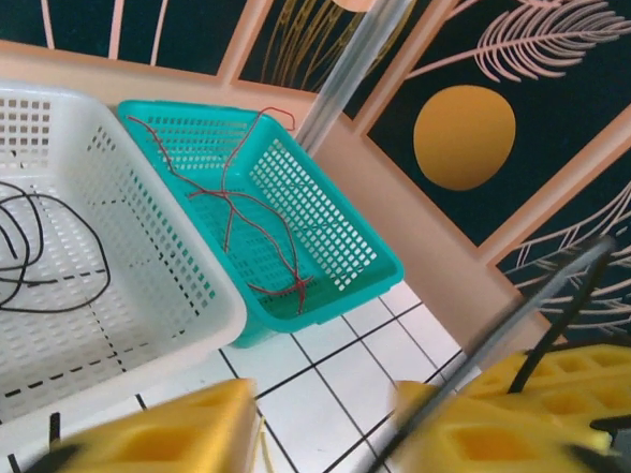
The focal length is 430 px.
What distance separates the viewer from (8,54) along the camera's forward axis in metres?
0.47

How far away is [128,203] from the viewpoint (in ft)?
1.49

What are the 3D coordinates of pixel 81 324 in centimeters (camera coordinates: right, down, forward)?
(-22.3, 8.4, 39.8)

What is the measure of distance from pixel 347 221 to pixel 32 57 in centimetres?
43.1

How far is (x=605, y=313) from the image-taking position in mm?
626

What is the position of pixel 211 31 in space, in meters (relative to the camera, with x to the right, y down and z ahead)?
(-0.148, -0.291, 0.606)

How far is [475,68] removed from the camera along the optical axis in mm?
698

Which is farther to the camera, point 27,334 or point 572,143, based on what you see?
point 572,143

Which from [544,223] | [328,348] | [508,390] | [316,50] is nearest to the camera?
[508,390]

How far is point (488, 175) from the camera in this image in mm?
710

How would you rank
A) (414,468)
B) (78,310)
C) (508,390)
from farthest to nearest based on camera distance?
(78,310) → (508,390) → (414,468)

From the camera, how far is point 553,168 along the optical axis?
64.6 cm

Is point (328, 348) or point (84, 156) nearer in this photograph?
point (84, 156)

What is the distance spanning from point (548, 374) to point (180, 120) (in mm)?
545

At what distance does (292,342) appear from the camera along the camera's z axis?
52.2cm

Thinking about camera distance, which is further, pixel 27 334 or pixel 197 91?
pixel 197 91

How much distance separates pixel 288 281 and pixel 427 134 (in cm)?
38.8

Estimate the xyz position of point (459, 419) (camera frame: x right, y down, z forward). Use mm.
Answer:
(25, 31, 72)

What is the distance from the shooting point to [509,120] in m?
0.68

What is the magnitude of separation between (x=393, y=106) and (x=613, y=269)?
453 millimetres

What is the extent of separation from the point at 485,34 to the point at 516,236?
32.8 cm

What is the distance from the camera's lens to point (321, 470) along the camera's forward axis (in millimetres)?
423

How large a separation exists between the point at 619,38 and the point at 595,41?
28 millimetres
